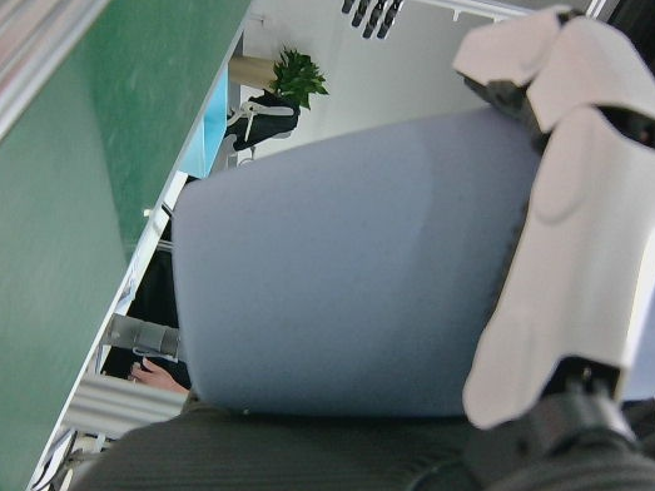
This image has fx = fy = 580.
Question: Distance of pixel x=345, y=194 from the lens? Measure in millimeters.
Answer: 99

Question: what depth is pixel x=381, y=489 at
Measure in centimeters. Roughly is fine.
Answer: 8

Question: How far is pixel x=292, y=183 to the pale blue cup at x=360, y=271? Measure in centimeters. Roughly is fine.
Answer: 2

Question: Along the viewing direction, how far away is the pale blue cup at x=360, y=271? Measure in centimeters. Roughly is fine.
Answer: 10

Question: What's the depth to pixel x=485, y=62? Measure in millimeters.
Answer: 108

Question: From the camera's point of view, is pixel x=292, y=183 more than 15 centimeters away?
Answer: No.

